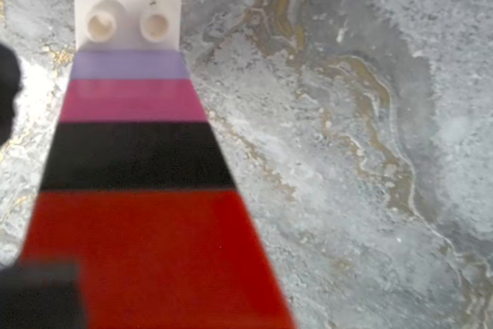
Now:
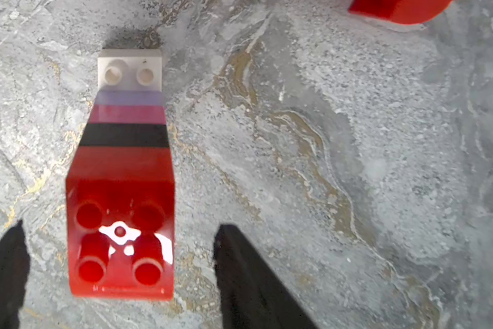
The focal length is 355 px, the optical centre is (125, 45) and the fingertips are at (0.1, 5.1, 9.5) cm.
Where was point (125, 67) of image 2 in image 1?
[121, 12]
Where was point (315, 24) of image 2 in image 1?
out of view
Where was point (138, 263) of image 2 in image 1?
out of view
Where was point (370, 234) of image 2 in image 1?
[431, 209]
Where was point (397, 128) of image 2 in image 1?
out of view
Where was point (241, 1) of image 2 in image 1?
out of view
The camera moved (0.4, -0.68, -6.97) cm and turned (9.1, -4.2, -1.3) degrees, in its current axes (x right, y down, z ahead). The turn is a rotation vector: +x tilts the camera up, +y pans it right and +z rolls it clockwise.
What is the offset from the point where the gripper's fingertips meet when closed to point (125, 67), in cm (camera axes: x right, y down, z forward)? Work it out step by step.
Same point in image 1: (121, 12)
Lens distortion: small, but non-square pixels can throw off triangulation
Estimated depth ≈ 17.7 cm
Right of the camera = (x − centre x) × depth / focal length = (125 − 125) × 17.7 / 355 = 0.0 cm
Down from the camera = (y − centre y) × depth / focal length = (67 − 45) × 17.7 / 355 = 1.1 cm
Offset = (right, down, depth) − fingertips = (0.0, 1.1, 17.7) − (0.1, 5.1, 9.5) = (-0.1, -4.0, 8.2) cm
Would the fingertips close on that exact spot? no
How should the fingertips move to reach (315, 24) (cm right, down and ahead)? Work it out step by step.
Same point in image 1: out of view, so can't triangulate
Estimated depth ≈ 18.6 cm
Right of the camera = (x − centre x) × depth / focal length = (315 − 125) × 18.6 / 355 = 10.0 cm
Down from the camera = (y − centre y) × depth / focal length = (24 − 45) × 18.6 / 355 = -1.1 cm
Offset = (right, down, depth) − fingertips = (10.0, -1.1, 18.6) − (0.1, 5.1, 9.5) = (9.9, -6.2, 9.1) cm
Would the fingertips close on that exact spot? no
